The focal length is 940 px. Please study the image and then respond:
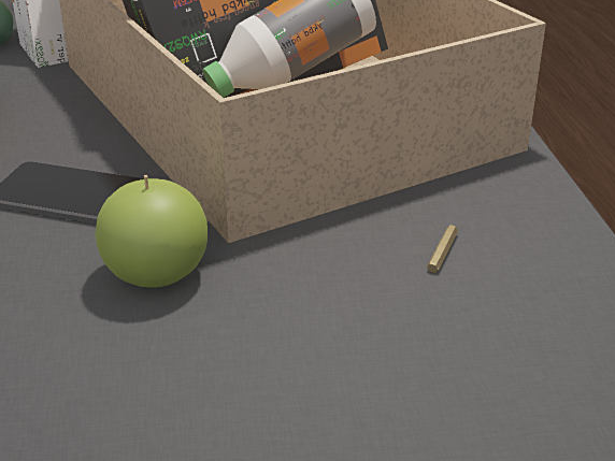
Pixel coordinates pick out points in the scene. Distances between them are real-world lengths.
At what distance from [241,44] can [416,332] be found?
301 mm

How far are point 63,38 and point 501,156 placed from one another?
49.1 cm

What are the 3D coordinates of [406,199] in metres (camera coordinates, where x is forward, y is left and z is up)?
(0.780, -0.083, 0.026)

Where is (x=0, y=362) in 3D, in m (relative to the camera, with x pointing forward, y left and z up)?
(0.609, 0.201, -0.087)

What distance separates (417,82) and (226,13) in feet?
0.63

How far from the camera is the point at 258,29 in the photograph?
0.78 metres

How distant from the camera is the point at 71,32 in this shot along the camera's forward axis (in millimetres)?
969

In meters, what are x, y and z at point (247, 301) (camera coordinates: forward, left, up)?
(0.664, 0.042, -0.050)

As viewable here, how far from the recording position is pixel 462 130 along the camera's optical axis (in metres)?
0.80

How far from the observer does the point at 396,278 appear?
0.69 metres

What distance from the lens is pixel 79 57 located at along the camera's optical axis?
0.97 metres

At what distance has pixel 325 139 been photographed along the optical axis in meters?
0.72

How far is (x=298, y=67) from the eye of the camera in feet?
2.63

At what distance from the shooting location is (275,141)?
702mm

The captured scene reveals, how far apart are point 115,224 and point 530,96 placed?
389 millimetres

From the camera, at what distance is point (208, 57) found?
0.83 meters
